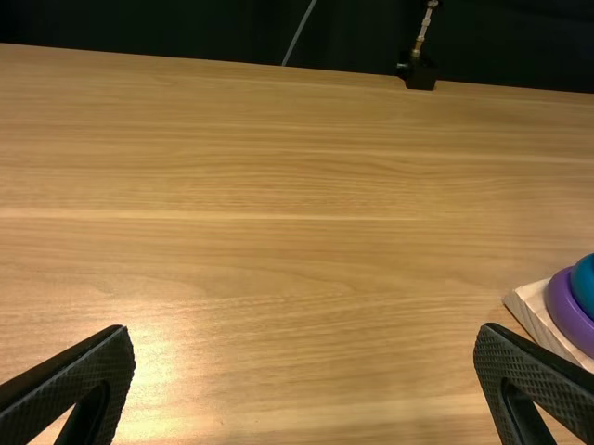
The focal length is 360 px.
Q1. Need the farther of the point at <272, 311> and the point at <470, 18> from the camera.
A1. The point at <470, 18>, by depth.

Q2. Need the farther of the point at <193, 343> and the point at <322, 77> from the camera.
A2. The point at <322, 77>, by depth.

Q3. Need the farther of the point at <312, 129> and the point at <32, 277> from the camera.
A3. The point at <312, 129>, by depth.

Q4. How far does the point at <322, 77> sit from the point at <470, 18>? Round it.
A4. Just about 0.33 m.

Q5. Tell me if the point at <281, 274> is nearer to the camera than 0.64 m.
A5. yes

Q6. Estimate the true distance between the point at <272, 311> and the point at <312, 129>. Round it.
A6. 0.26 m or so.

